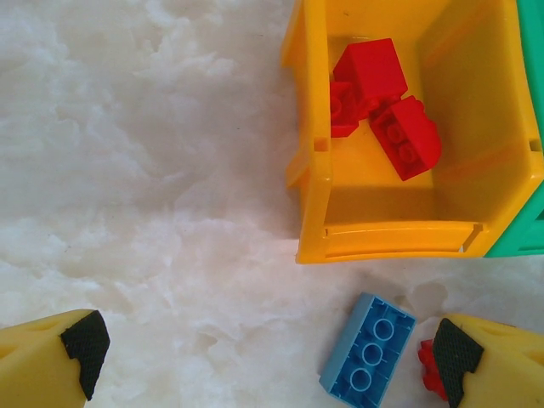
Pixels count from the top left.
Query: distance camera the upturned blue lego at (367, 347)
Result: approx. 20 centimeters
Query: In this photo, does the spot at pixel (44, 158) lie less than 8.8 centimeters from the point the shot was taken from?
Result: nope
Query: Tell me the distance from the camera to the spot at pixel (510, 139).
Result: approx. 17 centimeters
Query: How far away from the viewer does the spot at pixel (29, 212) sit?
Result: approx. 21 centimeters
Query: Depth comparison between the spot at pixel (491, 392) and the spot at pixel (204, 202): which is farther?
Result: the spot at pixel (204, 202)
